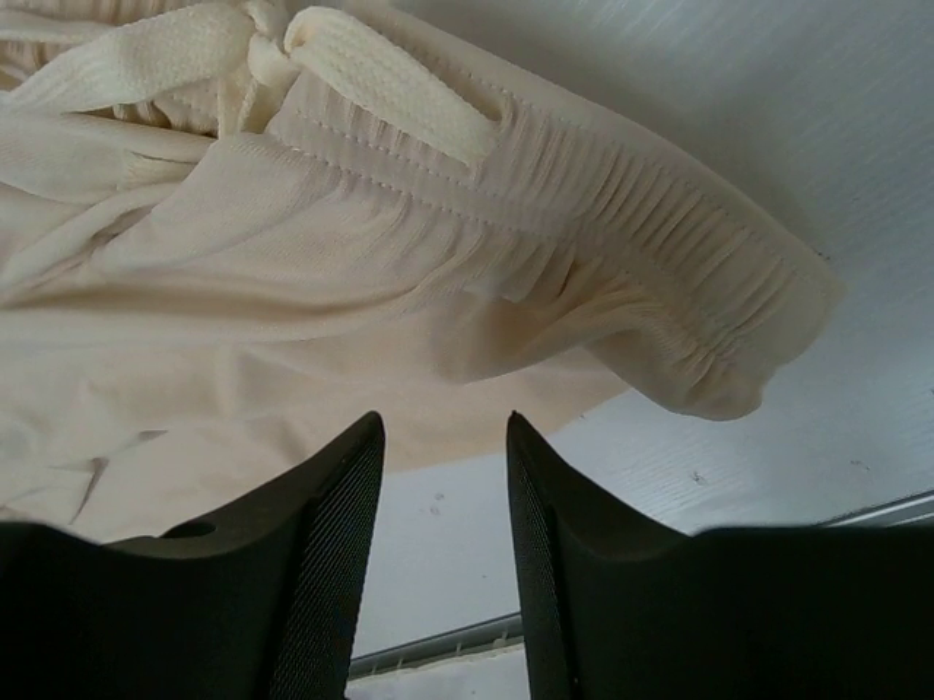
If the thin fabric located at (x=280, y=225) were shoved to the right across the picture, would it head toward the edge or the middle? The middle
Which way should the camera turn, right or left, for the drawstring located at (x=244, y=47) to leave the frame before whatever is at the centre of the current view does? Right
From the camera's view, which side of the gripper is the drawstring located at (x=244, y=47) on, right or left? Left
